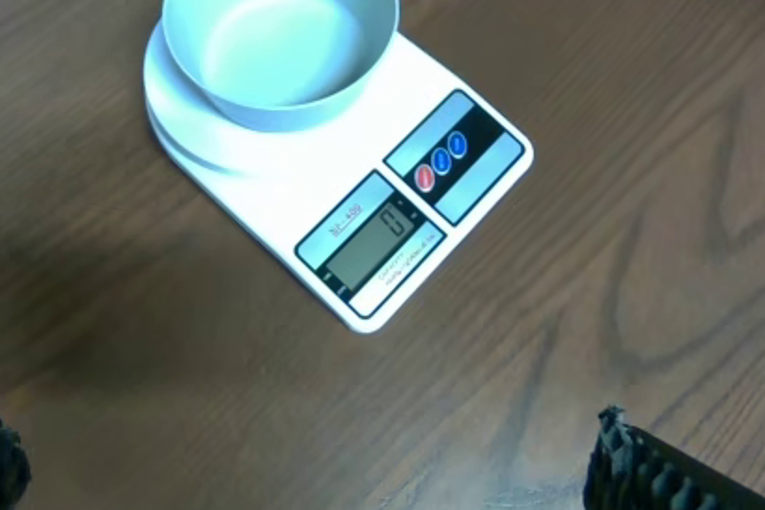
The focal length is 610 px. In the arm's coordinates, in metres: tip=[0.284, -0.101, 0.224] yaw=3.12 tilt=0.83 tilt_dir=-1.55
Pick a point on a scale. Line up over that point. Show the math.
Scale: at (308, 187)
Where the gripper would land: (323, 471)
Error right in the picture ~ -0.009 m
Error up in the picture ~ 0.148 m
Picture right, in the arm's axes = (cos(yaw), sin(yaw)) = (cos(3.12), sin(3.12)) = (-1.000, 0.022)
Picture up, in the arm's axes = (-sin(yaw), cos(yaw)) = (-0.022, -1.000)
Move = error right * picture right + error up * picture up = -0.009 * (-1.000, 0.022) + 0.148 * (-0.022, -1.000) = (0.006, -0.148) m
New position = tip + move = (0.284, -0.101) + (0.006, -0.148) = (0.290, -0.249) m
Length of the move = sqrt(0.006**2 + (-0.148)**2) = 0.148 m
Lined up to begin with (within 0.02 m)? 0.148 >= 0.02, so no
